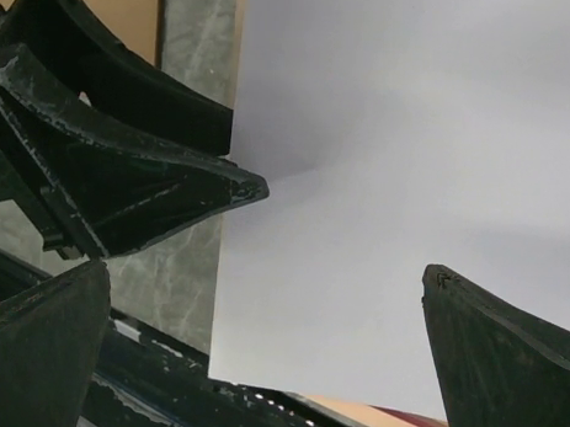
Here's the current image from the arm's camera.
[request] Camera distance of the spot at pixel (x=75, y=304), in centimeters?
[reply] approximately 12 centimeters
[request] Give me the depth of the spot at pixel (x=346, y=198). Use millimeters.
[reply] approximately 310 millimeters
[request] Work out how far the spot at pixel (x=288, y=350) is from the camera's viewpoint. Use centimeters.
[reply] approximately 36 centimeters
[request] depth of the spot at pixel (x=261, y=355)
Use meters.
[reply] approximately 0.37 meters
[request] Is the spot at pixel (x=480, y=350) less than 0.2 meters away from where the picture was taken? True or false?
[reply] true
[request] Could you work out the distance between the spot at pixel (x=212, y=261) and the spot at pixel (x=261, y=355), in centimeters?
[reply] approximately 7 centimeters
